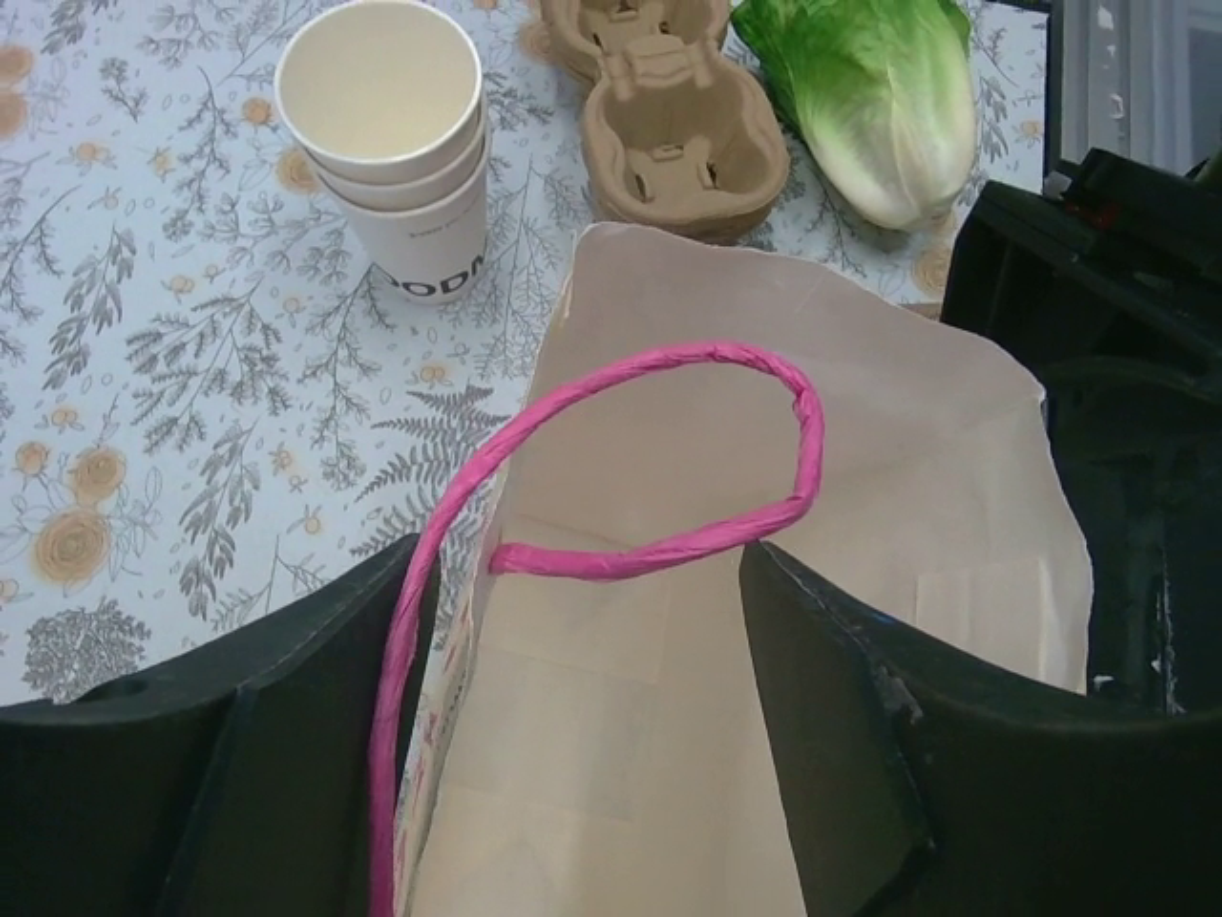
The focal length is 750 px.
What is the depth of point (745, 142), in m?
0.418
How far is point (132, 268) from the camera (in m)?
0.444
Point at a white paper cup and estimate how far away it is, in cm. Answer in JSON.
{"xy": [379, 81], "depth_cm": 33.7}
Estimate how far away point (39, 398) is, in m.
0.420
